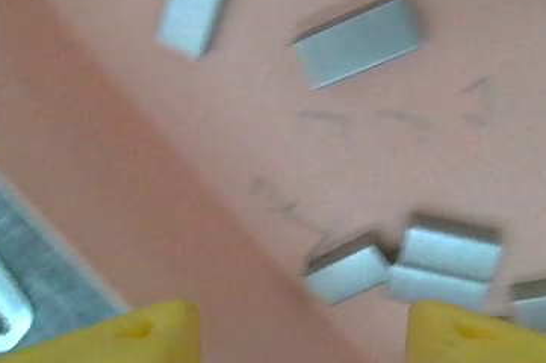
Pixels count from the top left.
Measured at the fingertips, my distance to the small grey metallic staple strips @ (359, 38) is 6.7cm.
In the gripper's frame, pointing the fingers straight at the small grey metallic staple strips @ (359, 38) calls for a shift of 1.3cm right and 2.7cm up.
